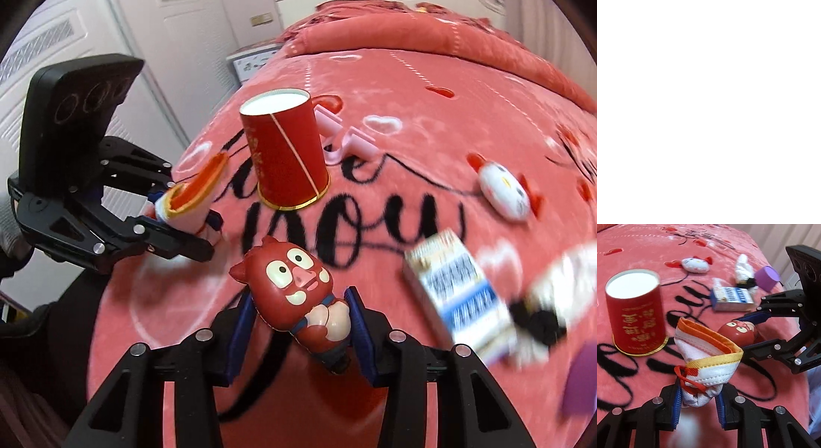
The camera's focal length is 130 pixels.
Tell me how much more distant the blue-and-white carton located at (731, 298) is than the open red canister located at (636, 311). (Unit: centimeters) Tell me briefly.

Close to 11.7 cm.

Tell me how much more distant the spot at (688, 307) is than the crumpled face mask located at (707, 355). (Unit: centimeters) Tell me briefly.

Close to 12.0 cm.

Tell me how much more distant the white crumpled scrap located at (743, 268) is than the spot at (685, 339). (Unit: centimeters) Tell me briefly.

Close to 16.1 cm.

Tell me how much more distant the purple cup located at (767, 278) is than the spot at (641, 262). (Unit: centimeters) Tell me briefly.

Close to 4.7 cm.

What's the distance from my viewpoint to the spot at (665, 376)? (Unit: centimeters) Tell me briefly.

Depth: 13.8 cm.

